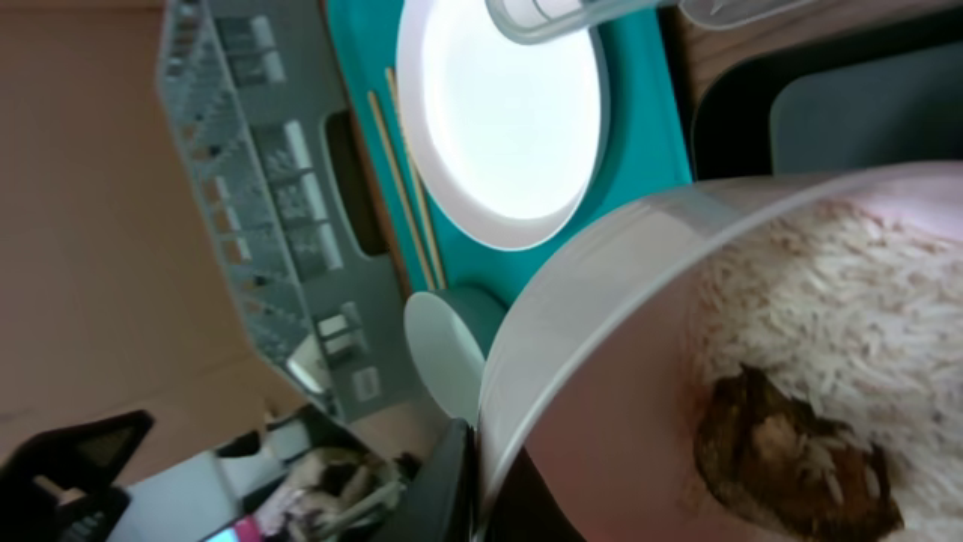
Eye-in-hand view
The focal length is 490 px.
(1) Which way is the plate seen at (503, 100) from the gripper, left or right?
Solution: Right
